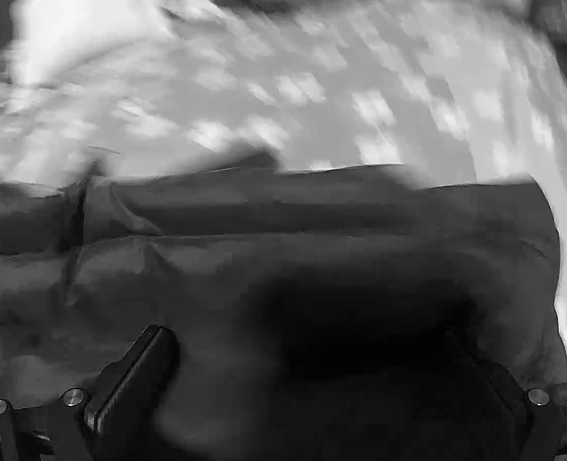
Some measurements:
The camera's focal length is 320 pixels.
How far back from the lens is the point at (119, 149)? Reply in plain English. Approximately 10.9 in.
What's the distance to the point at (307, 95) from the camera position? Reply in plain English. Around 11.7 in.
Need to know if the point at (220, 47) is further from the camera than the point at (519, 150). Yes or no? Yes.
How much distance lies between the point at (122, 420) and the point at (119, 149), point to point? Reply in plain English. Estimated: 10.9 in.
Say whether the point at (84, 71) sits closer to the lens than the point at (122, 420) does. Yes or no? No.
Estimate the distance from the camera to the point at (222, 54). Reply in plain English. Roughly 15.4 in from the viewpoint.
